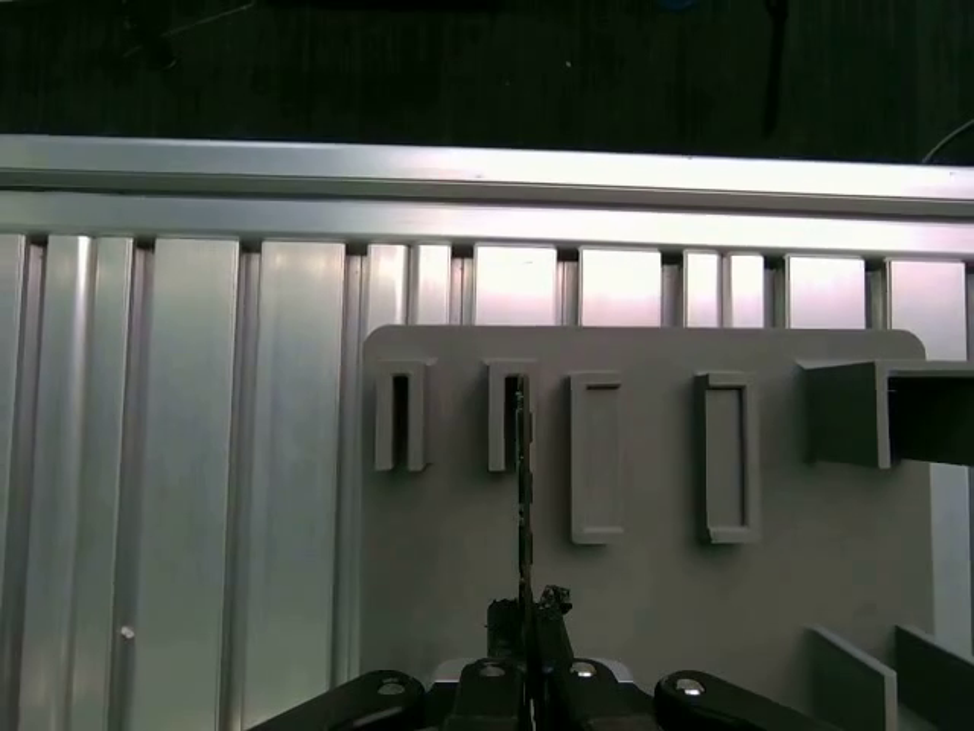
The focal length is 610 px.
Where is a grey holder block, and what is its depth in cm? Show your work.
Pixel: (877, 411)
Opposite edges: (888, 361), (888, 466)
Apparent span = 466 − 361 = 105 px
Actual span ≈ 3.2 cm
Distance = focal length × actual span ÷ apparent span = 610 × 3.2 ÷ 105 = 18.6 cm
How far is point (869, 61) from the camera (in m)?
1.092
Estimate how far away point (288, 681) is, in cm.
21.7
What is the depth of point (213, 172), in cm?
22.3
